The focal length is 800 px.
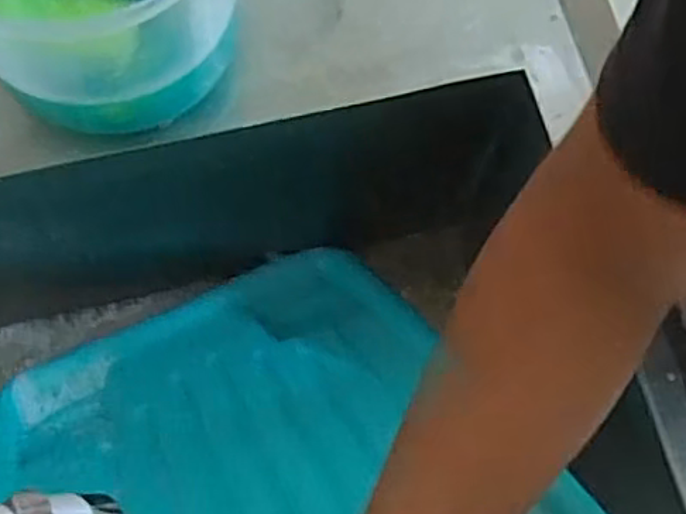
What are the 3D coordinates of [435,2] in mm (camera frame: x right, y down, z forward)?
(65, -179, 558)

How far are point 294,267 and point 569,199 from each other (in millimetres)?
421

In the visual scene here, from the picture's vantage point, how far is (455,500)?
0.352 metres

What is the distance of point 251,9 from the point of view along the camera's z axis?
54.0 cm

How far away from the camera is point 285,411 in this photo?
23.34 inches

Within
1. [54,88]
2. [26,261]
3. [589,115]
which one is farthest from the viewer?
[26,261]

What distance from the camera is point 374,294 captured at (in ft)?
2.205

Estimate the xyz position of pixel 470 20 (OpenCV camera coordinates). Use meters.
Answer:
(0.088, -0.163, 0.549)

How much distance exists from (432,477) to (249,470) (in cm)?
23.5

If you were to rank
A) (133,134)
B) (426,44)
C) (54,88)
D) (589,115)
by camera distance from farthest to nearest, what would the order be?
(426,44)
(133,134)
(54,88)
(589,115)

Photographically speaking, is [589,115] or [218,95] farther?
[218,95]

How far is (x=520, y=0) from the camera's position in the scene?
55.7 centimetres

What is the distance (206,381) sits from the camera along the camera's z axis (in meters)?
0.642

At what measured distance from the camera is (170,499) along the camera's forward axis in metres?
0.558

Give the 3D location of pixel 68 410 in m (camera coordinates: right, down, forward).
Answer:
(-0.230, 0.128, 0.673)

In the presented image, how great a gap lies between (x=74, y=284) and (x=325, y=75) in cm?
33.3

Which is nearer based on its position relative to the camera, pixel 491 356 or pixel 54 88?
pixel 491 356

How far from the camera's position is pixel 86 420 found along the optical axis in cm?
65.6

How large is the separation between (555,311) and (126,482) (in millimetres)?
370

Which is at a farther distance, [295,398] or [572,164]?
[295,398]

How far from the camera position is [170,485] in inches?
22.35

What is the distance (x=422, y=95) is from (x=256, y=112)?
4.50 inches

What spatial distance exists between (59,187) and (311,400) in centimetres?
23.2
